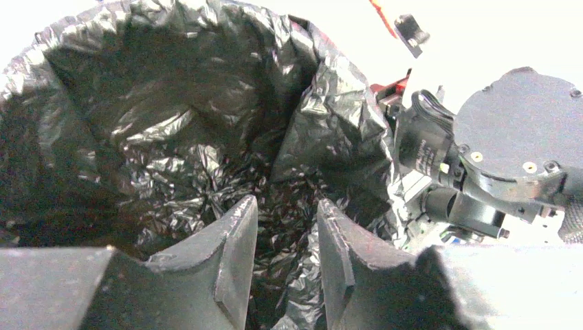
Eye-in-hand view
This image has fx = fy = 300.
In camera coordinates, pixel (x=469, y=181) has a depth of 21.4 cm.
Of pixel (x=282, y=74) and pixel (x=408, y=170), the one in front from the camera's view is pixel (x=282, y=74).
Measured in 3D, the distance from pixel (x=304, y=35) to pixel (x=276, y=78) is 4.0 cm.
The direct distance between pixel (x=469, y=181) and pixel (x=282, y=74) works out to 15.3 cm.
Pixel (x=326, y=136) is more remote from the camera than pixel (x=304, y=35) by 4.8 cm.
Comparing pixel (x=276, y=78) with pixel (x=416, y=119), the nearer to the camera is pixel (x=276, y=78).
